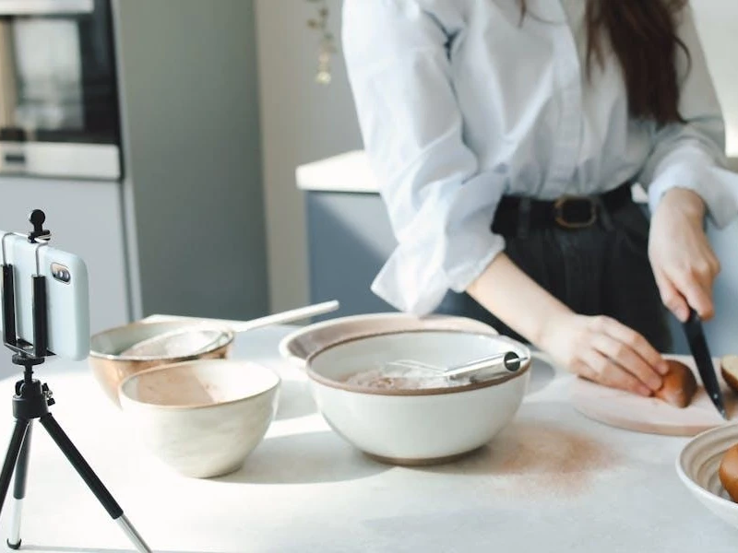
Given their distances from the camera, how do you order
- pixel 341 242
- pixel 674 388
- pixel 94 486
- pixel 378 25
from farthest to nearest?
pixel 341 242
pixel 378 25
pixel 674 388
pixel 94 486

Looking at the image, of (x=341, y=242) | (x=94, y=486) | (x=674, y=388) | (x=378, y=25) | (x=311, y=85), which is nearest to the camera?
(x=94, y=486)

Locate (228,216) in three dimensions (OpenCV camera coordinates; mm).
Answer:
(-385, -165, 2989)

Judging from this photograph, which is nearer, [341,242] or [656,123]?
[656,123]

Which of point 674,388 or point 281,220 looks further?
point 281,220

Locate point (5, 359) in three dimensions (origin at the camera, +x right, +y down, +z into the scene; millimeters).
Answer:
(-926, 213, 2792)

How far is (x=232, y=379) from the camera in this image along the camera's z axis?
102 centimetres

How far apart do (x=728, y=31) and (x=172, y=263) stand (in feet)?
4.83

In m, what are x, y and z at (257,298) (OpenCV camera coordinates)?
(-0.32, 0.06, 3.19)

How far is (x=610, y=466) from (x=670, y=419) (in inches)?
4.7

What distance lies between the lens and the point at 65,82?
8.58ft

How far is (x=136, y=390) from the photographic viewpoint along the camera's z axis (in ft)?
3.17

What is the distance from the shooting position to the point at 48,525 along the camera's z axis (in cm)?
86

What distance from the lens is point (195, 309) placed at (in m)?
2.86

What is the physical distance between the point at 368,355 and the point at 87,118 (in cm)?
172

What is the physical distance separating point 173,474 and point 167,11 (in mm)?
1906

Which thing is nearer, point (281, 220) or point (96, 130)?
point (96, 130)

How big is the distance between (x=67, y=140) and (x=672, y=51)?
1581 millimetres

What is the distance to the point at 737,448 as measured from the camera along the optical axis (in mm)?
809

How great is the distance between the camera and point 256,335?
139cm

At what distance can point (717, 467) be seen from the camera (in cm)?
86

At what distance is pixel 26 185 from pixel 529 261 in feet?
5.31

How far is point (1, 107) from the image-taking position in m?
2.71
